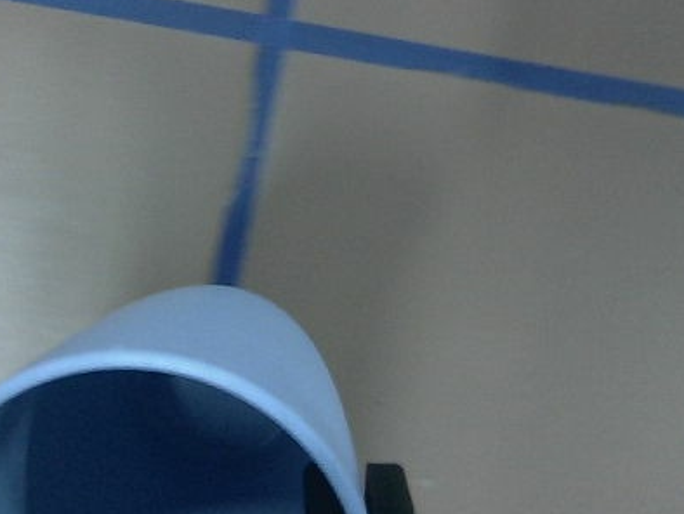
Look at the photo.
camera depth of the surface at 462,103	29.4 centimeters
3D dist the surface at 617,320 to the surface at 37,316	21.8 centimeters
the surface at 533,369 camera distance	31.8 centimeters
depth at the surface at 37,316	29.5 centimeters
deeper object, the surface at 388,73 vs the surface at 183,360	the surface at 388,73
